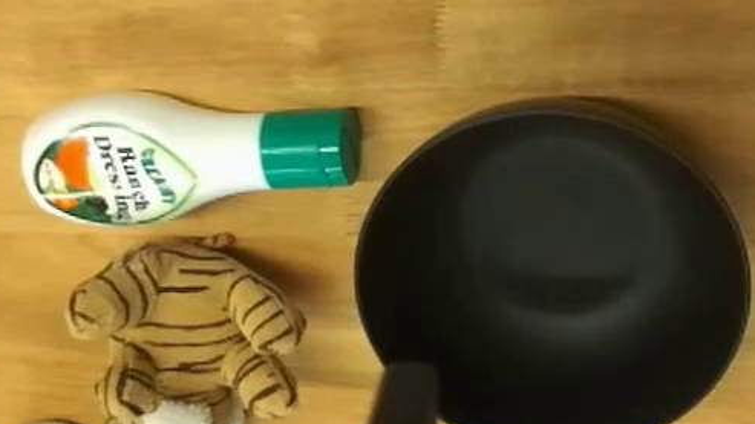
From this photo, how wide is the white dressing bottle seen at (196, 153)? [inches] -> 1.9 inches
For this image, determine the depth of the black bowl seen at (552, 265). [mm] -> 541 millimeters
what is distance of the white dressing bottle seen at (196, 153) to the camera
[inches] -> 19.5 inches
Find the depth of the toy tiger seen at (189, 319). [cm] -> 52.2 centimeters
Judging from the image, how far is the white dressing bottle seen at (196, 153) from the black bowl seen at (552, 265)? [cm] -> 17.1 centimeters
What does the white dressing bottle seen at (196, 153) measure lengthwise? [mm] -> 150 millimeters
